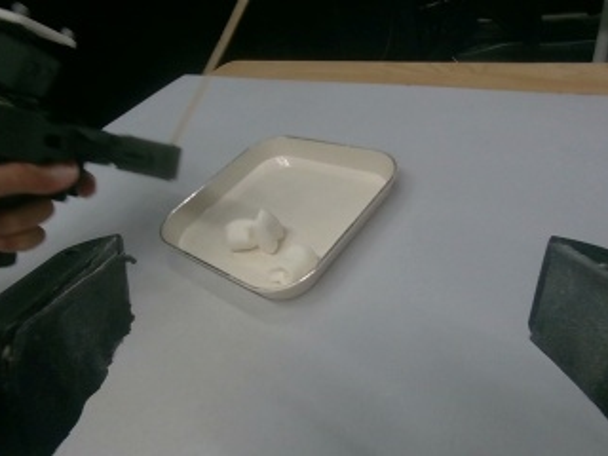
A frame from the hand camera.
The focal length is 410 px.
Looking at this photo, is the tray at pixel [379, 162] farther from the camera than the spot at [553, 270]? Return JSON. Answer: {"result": true}
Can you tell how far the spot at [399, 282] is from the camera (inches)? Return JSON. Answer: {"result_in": 9.8}
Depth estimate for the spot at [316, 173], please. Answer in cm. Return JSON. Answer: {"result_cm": 35.2}
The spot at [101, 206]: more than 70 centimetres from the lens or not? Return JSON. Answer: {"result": false}
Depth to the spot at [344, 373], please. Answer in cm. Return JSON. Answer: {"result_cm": 21.4}
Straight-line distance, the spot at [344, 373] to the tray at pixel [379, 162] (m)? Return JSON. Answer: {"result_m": 0.168}
